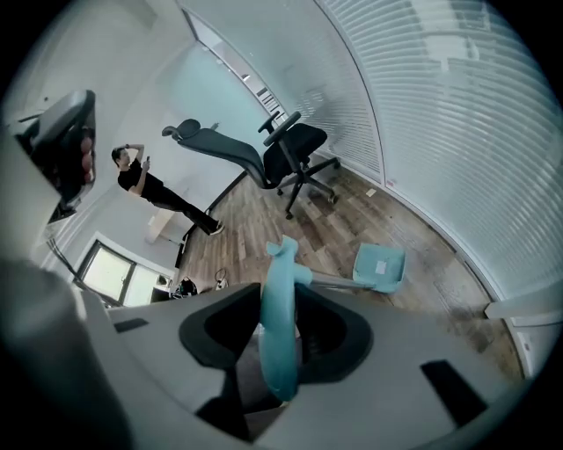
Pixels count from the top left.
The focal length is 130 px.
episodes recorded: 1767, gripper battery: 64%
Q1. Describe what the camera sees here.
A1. A tilted fisheye view of an office-like room, with a wood-look floor and glass partitions with blinds. An office chair stands near the middle and someone in dark clothes is standing on the left. Gripper parts fill the bottom of the frame, with a light blue object at the jaws.

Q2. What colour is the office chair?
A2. The office chair is black.

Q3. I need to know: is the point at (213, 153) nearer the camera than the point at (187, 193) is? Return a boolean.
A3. True

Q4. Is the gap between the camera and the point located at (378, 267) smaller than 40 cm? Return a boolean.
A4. False

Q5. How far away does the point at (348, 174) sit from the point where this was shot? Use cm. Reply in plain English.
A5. It's roughly 100.3 cm from the lens.

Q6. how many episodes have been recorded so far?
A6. 1767 episodes

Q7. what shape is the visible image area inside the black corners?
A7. roughly circular

